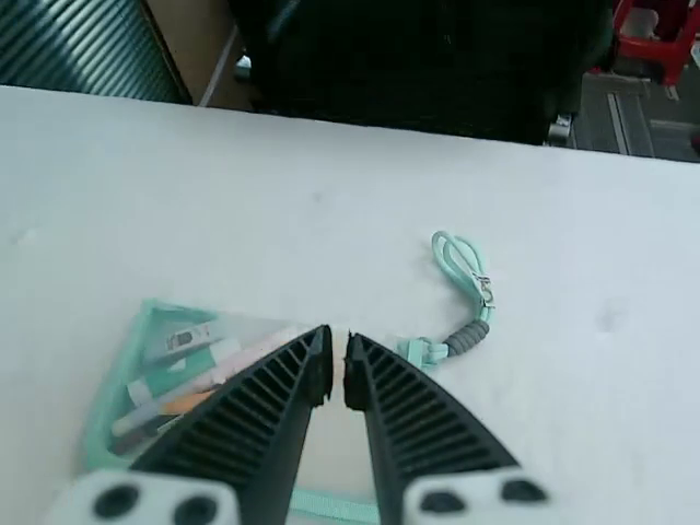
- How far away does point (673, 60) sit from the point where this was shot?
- 1.677 metres
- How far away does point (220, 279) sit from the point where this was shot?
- 0.415 metres
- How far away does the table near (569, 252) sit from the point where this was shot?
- 0.434 metres
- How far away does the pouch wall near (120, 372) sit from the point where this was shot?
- 0.346 metres
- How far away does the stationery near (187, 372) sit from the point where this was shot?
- 0.349 metres
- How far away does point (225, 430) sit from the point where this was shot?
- 0.090 metres
